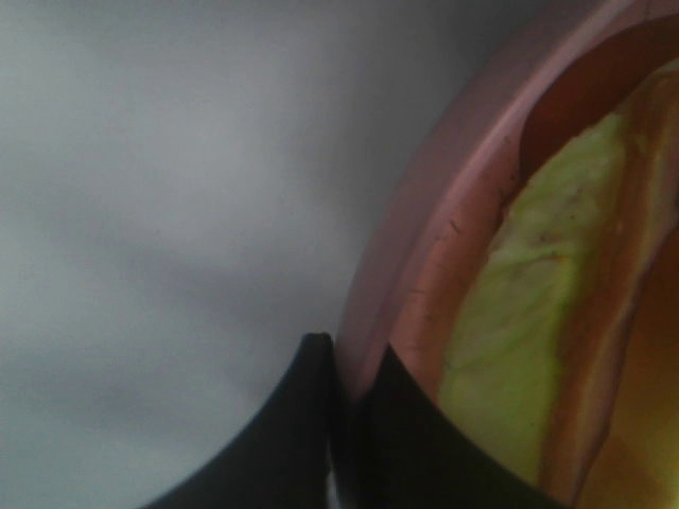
Give me the range from the camera to the surface at (489, 352). Measure in cm. A rough figure will do. Use a full sentence.
The distance between the camera and the surface at (489, 352) comes out to 11 centimeters.
Is the surface at (174, 216) nearer than 10 centimeters to the camera or not?
No.
What distance separates the surface at (324, 152) from the surface at (174, 216) in cm? A rough figure will do. Use a full sentence.
Between the surface at (324, 152) and the surface at (174, 216), the distance is 7 centimeters.
How much farther away does the surface at (306, 302) sit than the surface at (57, 352) in cm? A rough figure will do. Use a full sentence.
From the camera, the surface at (306, 302) is more distant than the surface at (57, 352) by 3 centimeters.
